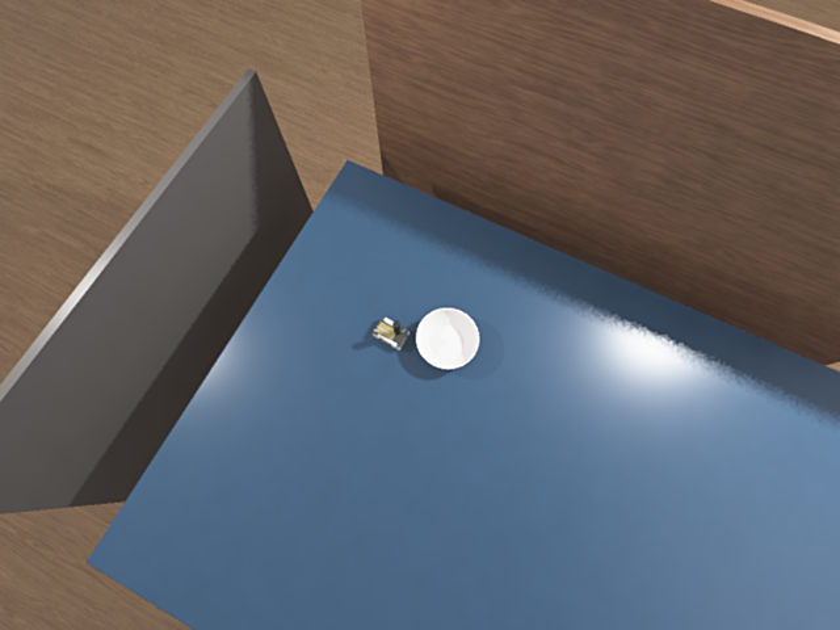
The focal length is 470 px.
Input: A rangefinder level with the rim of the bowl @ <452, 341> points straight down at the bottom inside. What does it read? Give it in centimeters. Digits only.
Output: 3.4
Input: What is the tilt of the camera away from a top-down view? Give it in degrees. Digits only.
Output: 18
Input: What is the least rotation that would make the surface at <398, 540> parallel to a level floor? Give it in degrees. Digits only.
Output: 0
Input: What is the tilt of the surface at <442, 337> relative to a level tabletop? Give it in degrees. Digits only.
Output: 0
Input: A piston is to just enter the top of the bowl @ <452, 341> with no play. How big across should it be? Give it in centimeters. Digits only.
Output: 12.5
